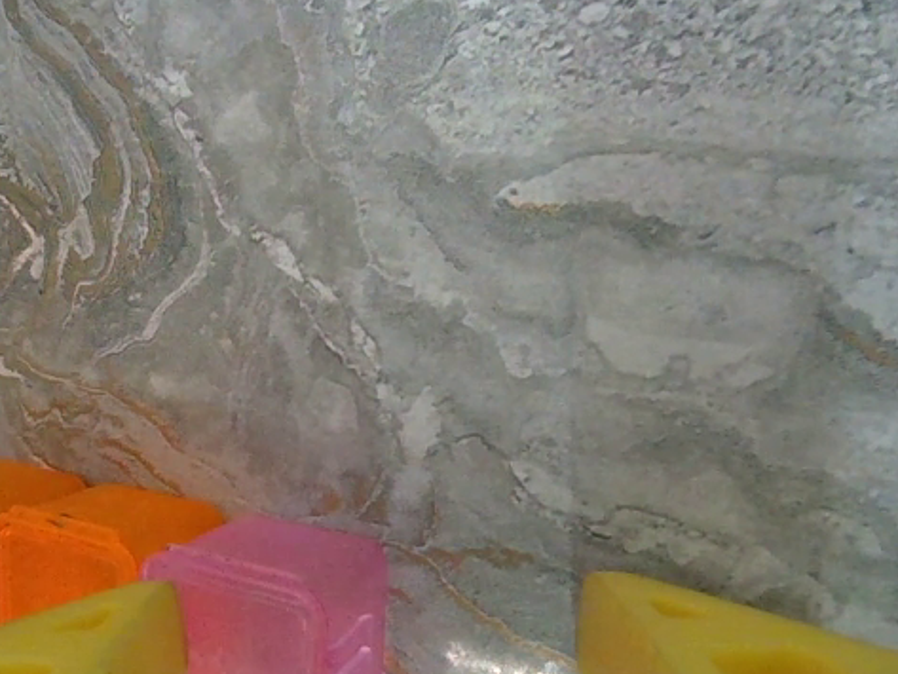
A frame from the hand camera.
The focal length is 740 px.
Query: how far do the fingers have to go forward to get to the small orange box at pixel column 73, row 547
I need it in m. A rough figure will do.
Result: about 0.01 m
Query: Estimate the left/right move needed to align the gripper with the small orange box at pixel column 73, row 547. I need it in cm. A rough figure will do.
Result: left: 4 cm
